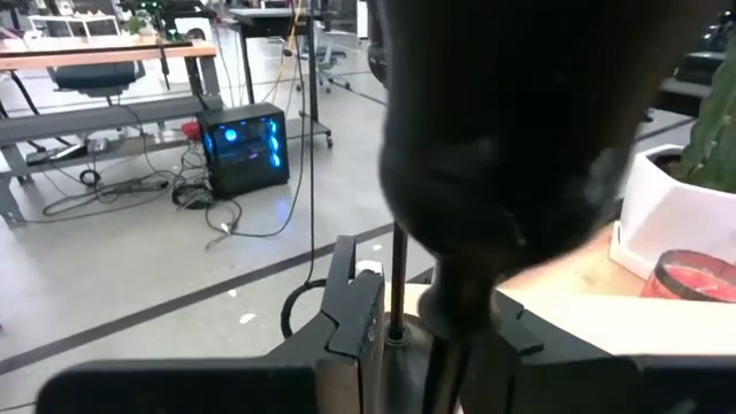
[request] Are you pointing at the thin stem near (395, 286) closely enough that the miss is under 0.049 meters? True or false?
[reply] true
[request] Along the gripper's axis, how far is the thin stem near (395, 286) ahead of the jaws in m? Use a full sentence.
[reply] The thin stem near (395, 286) lies ahead of the gripper tips, along the gripper axis, by 0.036 meters.
